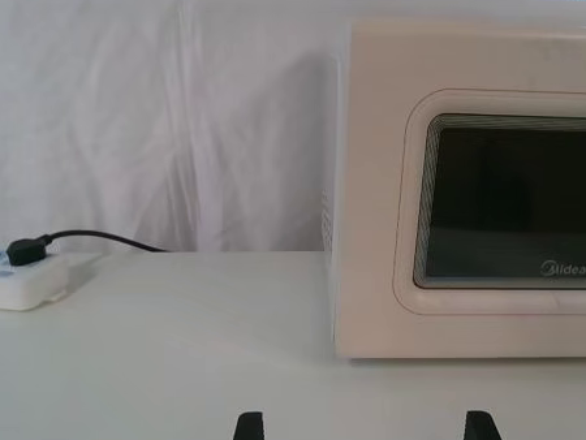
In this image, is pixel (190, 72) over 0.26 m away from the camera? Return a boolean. true
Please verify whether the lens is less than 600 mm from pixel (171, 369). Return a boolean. true
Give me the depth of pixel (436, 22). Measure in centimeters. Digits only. 31.6
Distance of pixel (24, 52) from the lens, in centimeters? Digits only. 63.4
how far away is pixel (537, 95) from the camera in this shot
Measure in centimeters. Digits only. 32.2
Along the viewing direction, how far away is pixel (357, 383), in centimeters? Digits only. 37.5
